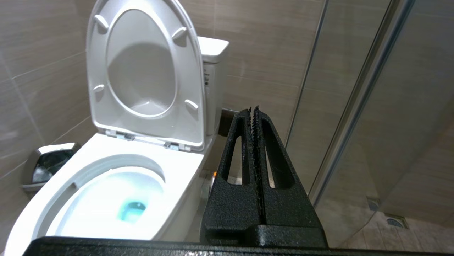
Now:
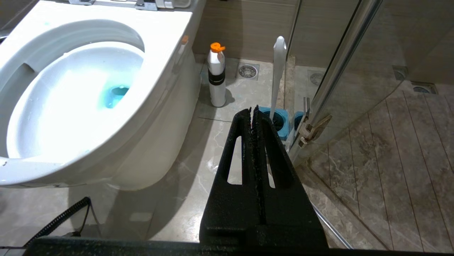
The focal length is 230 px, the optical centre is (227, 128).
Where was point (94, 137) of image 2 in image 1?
out of view
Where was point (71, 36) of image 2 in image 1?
[112, 161]
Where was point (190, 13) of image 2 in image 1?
[202, 155]
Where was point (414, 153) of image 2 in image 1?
out of view
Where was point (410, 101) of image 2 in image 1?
[384, 233]
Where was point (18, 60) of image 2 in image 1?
[71, 180]
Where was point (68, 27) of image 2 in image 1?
[112, 156]
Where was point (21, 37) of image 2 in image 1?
[78, 161]
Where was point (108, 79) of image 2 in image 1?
[129, 194]
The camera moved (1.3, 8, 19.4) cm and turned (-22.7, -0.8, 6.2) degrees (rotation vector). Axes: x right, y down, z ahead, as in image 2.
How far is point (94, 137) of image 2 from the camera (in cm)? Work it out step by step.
Same point in image 1: out of view, so can't triangulate
Depth ≈ 38.5 cm
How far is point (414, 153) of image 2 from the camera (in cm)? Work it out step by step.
Same point in image 1: out of view, so can't triangulate
Depth ≈ 80.2 cm
